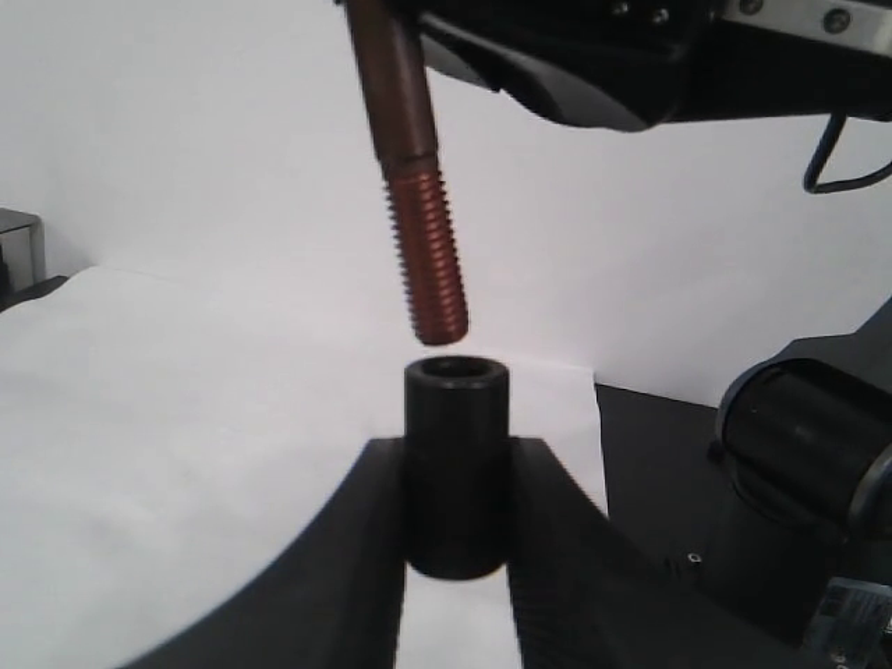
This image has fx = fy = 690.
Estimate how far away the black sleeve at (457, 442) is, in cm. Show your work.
Actual span ≈ 3.6 cm
Opposite edges: (457, 356), (457, 579)
Apparent span = 579 − 356 = 223 px
Depth = focal length × actual span / apparent span = 690 × 3.6 / 223 = 11.1 cm
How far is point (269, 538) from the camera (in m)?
0.43
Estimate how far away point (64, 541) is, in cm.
41.0
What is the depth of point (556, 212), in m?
0.68
